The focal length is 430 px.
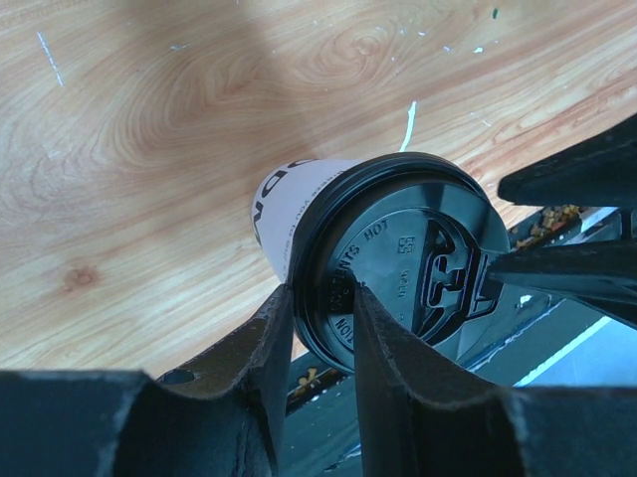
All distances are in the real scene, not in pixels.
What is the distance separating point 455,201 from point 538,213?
0.267m

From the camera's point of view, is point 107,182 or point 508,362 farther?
point 508,362

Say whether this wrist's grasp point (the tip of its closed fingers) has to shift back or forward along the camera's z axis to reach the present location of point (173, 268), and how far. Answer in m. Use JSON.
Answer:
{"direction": "forward", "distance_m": 0.091}

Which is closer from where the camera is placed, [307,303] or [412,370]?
[412,370]

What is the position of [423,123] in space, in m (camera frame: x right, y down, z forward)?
(0.069, -0.075, 0.280)

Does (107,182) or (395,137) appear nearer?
(107,182)

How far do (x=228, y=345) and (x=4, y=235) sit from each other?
173 mm

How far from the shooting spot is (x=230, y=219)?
246 mm

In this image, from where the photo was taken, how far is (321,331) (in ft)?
0.484

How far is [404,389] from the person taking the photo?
0.212 feet

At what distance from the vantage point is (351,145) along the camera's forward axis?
0.263 metres

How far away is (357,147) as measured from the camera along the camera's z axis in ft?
0.870

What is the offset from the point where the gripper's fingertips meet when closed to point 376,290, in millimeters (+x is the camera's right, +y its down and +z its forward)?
(19, 0, 4)

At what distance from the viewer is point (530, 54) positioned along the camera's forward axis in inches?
11.80

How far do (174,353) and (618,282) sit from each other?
0.225 metres

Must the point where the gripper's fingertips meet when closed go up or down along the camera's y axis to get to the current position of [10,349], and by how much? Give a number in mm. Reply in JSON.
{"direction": "down", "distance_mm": 37}

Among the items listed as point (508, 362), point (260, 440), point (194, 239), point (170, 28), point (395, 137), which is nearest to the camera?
point (260, 440)

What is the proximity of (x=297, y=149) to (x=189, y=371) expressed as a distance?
0.190 m

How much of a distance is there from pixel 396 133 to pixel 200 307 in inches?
6.35

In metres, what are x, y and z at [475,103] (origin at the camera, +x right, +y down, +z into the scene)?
(0.107, -0.092, 0.291)

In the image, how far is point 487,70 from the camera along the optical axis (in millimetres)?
288

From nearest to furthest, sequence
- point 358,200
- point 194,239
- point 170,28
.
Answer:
1. point 358,200
2. point 170,28
3. point 194,239

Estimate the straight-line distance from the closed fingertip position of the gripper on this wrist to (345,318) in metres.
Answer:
0.012

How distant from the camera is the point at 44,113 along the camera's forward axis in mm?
198

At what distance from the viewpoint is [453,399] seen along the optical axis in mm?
63

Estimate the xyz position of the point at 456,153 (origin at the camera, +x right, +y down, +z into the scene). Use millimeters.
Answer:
(96, -59, 297)
